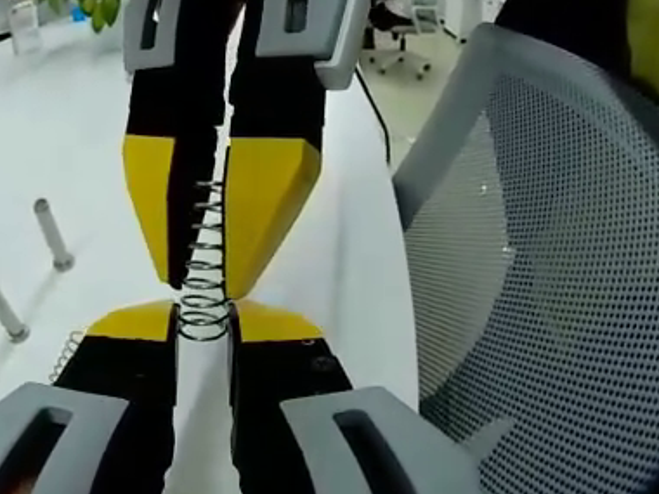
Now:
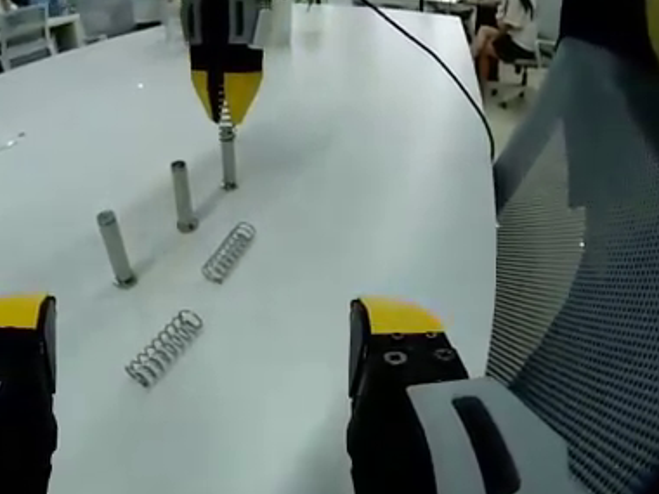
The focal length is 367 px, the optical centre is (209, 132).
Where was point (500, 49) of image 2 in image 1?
[375, 18]
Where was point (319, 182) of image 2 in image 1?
hidden
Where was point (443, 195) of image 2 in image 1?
[336, 236]
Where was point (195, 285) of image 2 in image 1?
hidden
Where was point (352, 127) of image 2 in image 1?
hidden
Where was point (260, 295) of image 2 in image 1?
hidden
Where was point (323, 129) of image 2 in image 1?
hidden
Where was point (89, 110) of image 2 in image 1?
out of view
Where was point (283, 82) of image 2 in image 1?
hidden
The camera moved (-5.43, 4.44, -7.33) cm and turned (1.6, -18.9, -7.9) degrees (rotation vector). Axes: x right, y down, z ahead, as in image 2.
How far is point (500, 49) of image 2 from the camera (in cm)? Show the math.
Match in image 1: (375, 18)
Lens distortion: too large to triangulate
Depth by eye ≈ 225.0 cm
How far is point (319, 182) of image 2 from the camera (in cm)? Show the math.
Match in image 1: hidden, so can't triangulate
Depth by eye ≈ 32.9 cm
